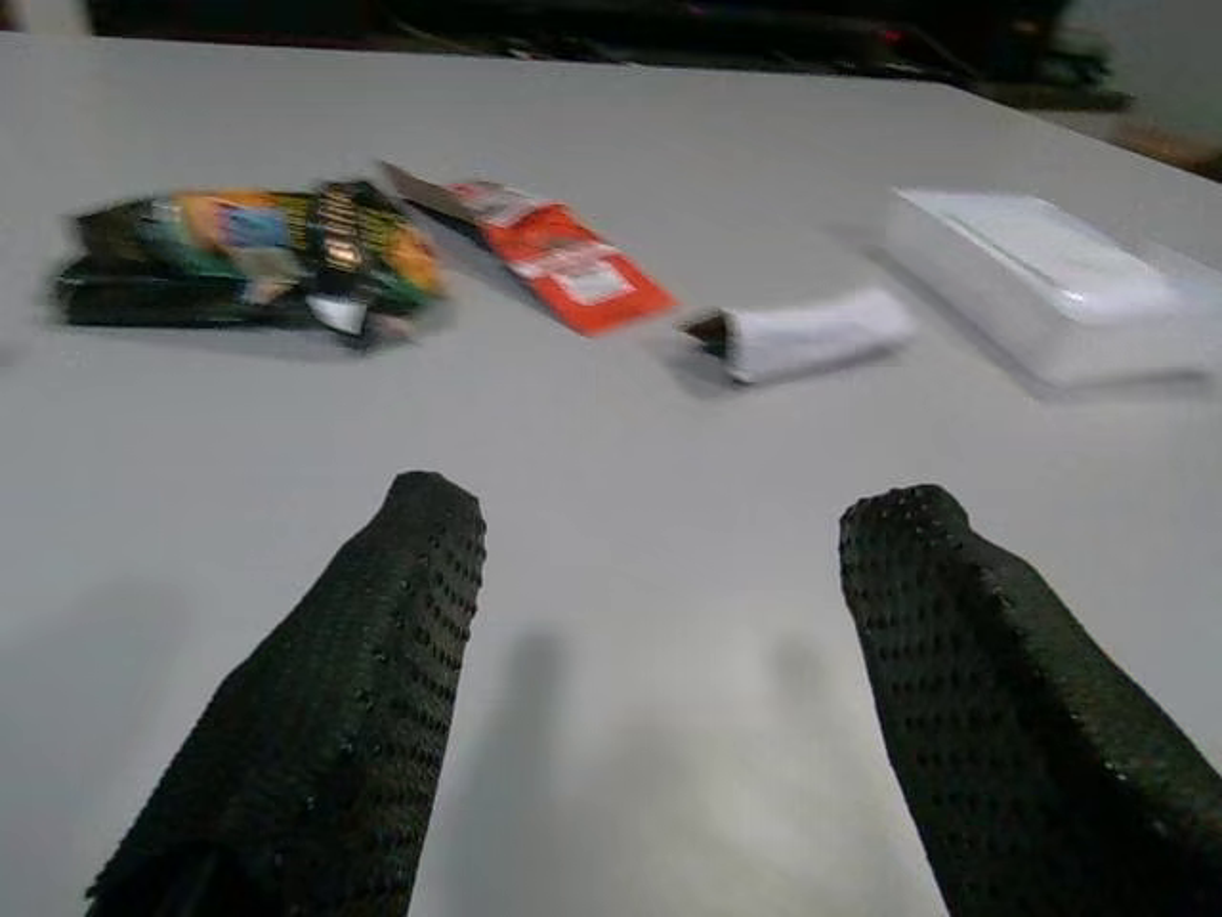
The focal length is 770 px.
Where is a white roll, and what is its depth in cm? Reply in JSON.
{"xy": [802, 335], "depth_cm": 27.7}
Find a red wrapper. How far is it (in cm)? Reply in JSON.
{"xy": [562, 256], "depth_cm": 31.9}
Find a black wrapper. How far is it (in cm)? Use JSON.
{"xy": [249, 249], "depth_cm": 24.6}
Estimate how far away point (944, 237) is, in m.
0.365
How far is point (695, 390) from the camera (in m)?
0.271
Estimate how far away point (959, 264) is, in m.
0.355
